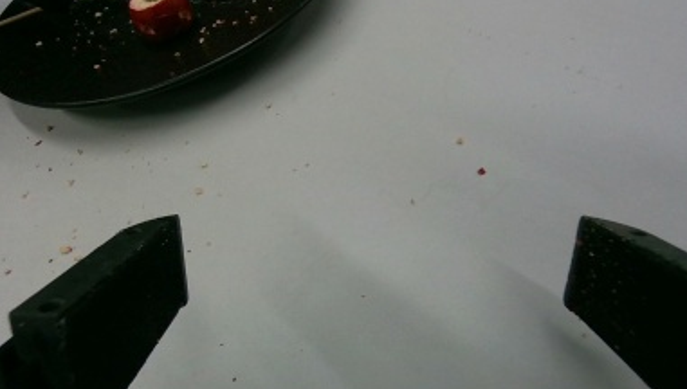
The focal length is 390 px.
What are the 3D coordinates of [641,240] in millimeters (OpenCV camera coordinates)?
(55, 8, 72)

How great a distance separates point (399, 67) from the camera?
0.579 feet

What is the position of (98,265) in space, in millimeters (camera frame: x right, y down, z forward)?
(-41, 12, 65)

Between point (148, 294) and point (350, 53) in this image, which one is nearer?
point (148, 294)

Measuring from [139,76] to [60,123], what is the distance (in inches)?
2.23

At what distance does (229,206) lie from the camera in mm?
149

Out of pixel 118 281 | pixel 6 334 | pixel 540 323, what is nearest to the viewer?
pixel 118 281

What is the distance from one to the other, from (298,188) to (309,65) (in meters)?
0.072

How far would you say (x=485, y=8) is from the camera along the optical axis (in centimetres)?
18.9

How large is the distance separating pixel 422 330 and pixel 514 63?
11.9 centimetres

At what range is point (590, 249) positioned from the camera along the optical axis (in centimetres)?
8.1

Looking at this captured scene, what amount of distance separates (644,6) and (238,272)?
20.2 centimetres

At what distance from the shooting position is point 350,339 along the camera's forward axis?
114 mm

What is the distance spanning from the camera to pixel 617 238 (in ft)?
0.243

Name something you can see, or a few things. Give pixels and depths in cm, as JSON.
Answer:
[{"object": "plate", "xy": [228, 33], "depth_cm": 19.6}]

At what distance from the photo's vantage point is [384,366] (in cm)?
10.8

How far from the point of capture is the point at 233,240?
14.0 centimetres

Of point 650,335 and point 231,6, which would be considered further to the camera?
point 231,6
